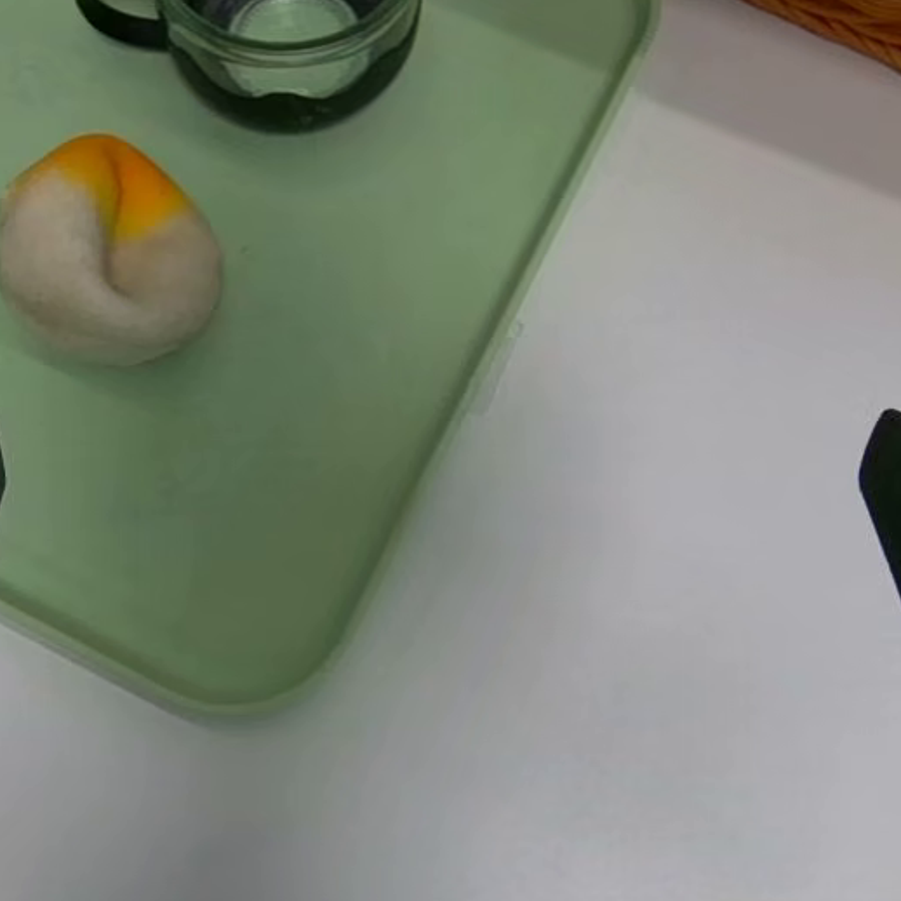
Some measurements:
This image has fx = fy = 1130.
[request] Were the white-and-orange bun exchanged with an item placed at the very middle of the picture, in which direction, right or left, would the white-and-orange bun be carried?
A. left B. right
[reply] B
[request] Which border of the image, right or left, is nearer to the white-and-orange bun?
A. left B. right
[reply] A
